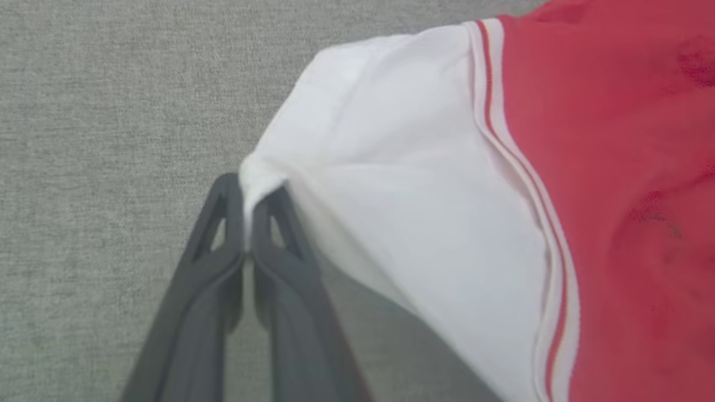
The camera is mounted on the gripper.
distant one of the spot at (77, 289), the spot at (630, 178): spot at (630, 178)
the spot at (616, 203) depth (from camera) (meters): 0.192
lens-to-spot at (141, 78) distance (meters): 0.168
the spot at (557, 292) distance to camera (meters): 0.173
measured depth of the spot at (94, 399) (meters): 0.134
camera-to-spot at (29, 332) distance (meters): 0.133
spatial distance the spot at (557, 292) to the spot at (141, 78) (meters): 0.164
